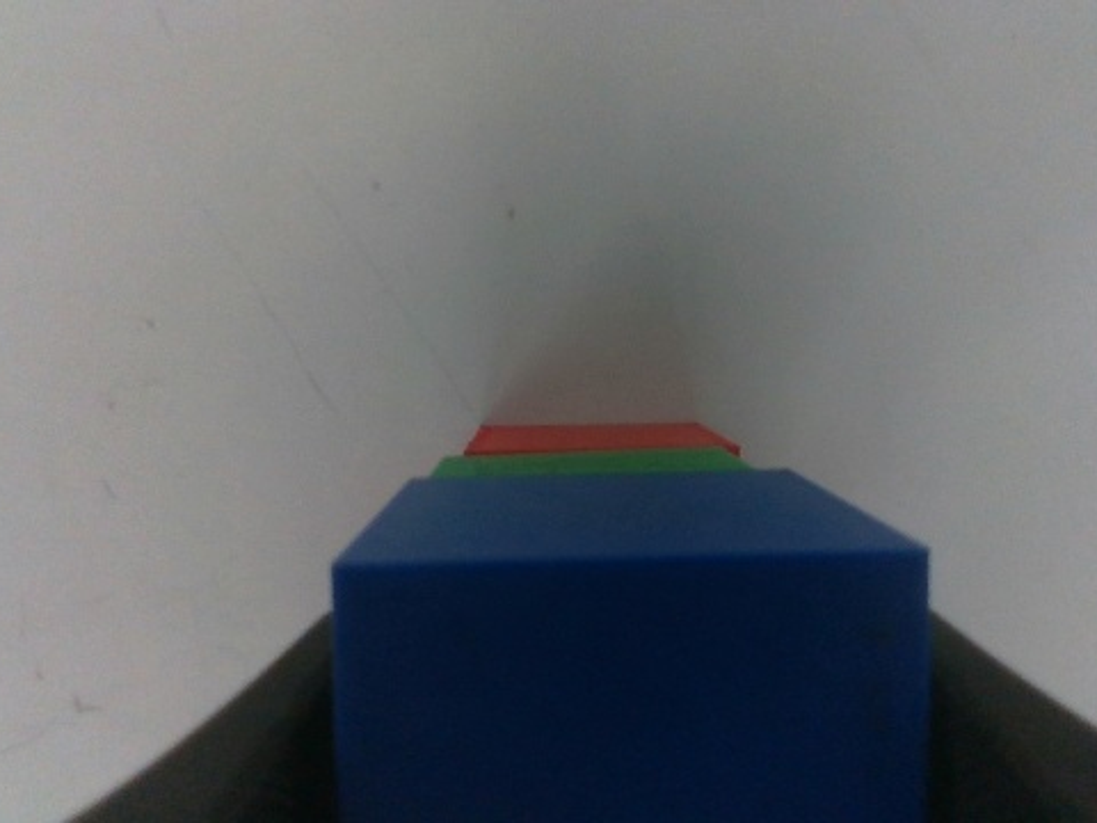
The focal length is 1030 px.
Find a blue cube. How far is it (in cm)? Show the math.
Position in the image: (634, 641)
Edges: (337, 646), (926, 646)
Size in the image = 926 - 337 = 589 px
Physical size: about 5.5 cm
Depth = focal length * physical size / size in the image = 1030 * 5.5 / 589 = 9.6 cm
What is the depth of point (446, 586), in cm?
9.3
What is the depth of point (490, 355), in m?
0.232
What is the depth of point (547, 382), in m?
0.232
